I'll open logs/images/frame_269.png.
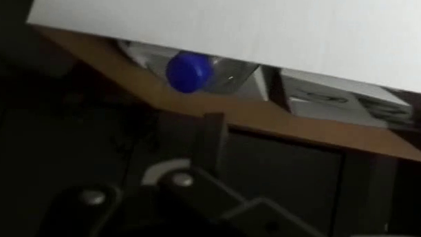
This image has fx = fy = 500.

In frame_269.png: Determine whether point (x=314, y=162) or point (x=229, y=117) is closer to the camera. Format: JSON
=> {"value": "point (x=229, y=117)"}
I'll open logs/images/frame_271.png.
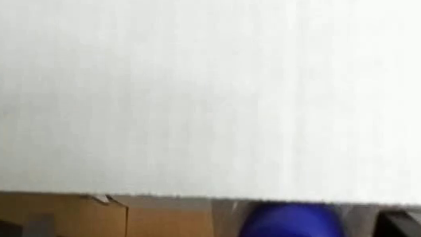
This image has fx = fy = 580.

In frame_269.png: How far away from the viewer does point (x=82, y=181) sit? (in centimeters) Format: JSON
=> {"value_cm": 420}
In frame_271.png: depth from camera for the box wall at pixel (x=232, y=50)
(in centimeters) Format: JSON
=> {"value_cm": 18}
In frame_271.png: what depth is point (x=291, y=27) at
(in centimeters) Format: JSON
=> {"value_cm": 18}
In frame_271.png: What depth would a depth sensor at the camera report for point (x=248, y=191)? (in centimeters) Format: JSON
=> {"value_cm": 17}
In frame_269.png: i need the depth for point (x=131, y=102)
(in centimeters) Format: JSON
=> {"value_cm": 407}
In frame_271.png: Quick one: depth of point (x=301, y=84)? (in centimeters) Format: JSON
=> {"value_cm": 17}
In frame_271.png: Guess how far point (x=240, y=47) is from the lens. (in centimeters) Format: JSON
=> {"value_cm": 18}
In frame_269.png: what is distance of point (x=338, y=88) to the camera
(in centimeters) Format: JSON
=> {"value_cm": 50}
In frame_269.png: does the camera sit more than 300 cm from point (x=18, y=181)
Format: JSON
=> {"value": true}
